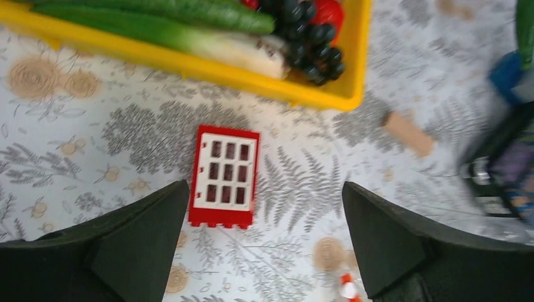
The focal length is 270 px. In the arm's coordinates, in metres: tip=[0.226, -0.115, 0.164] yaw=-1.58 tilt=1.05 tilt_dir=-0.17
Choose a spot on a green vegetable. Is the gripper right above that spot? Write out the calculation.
Green vegetable: at (217, 14)
Going straight down, the gripper lands at: (232, 191)
Error right in the image ≈ -0.024 m
Error up in the image ≈ 0.147 m
Image right, in the arm's axes = (cos(yaw), sin(yaw)) = (cos(-1.58), sin(-1.58)) = (-0.009, -1.000)
Image up, in the arm's axes = (-sin(yaw), cos(yaw)) = (1.000, -0.009)
Move = error right × image right + error up × image up = -0.024 × (-0.009, -1.000) + 0.147 × (1.000, -0.009) = (0.147, 0.023) m
New position = tip + move = (0.226, -0.115) + (0.147, 0.023) = (0.373, -0.092) m
Length of the move = √(0.147² + 0.023²) = 0.149 m
Lined up (within 0.02 m)? 0.149 ≥ 0.02, so no
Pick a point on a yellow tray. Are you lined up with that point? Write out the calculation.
Yellow tray: at (340, 94)
Going straight down, the gripper lands at: (232, 191)
Error right in the image ≈ 0.115 m
Error up in the image ≈ 0.107 m
Image right, in the arm's axes = (cos(yaw), sin(yaw)) = (cos(-1.58), sin(-1.58)) = (-0.009, -1.000)
Image up, in the arm's axes = (-sin(yaw), cos(yaw)) = (1.000, -0.009)
Move = error right × image right + error up × image up = 0.115 × (-0.009, -1.000) + 0.107 × (1.000, -0.009) = (0.106, -0.116) m
New position = tip + move = (0.226, -0.115) + (0.106, -0.116) = (0.332, -0.231) m
Length of the move = √(0.106² + (-0.116)²) = 0.157 m
Lined up (within 0.02 m)? 0.157 ≥ 0.02, so no
